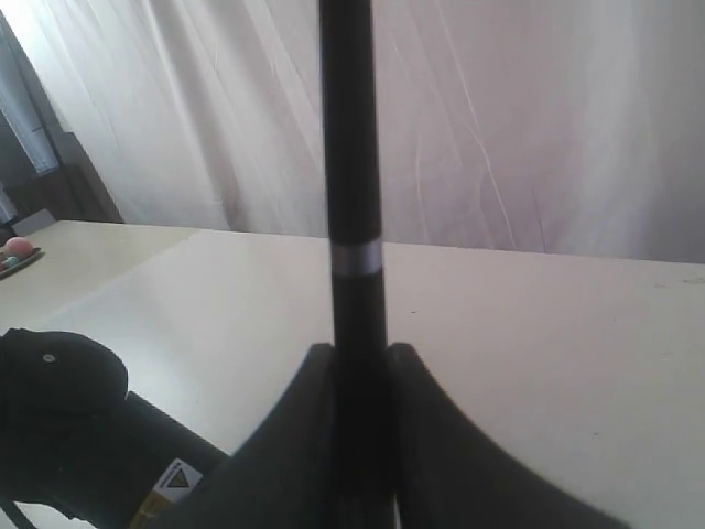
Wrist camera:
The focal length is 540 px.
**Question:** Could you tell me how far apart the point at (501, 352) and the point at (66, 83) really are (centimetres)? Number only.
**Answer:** 177.7

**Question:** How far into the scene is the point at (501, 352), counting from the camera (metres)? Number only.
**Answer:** 0.477

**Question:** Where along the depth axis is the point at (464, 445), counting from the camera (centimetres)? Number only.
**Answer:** 7.7

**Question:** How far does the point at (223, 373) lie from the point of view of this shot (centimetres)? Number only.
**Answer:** 60.2

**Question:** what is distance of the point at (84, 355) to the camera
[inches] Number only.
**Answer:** 10.8

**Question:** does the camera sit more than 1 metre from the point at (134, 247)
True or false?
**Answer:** True.

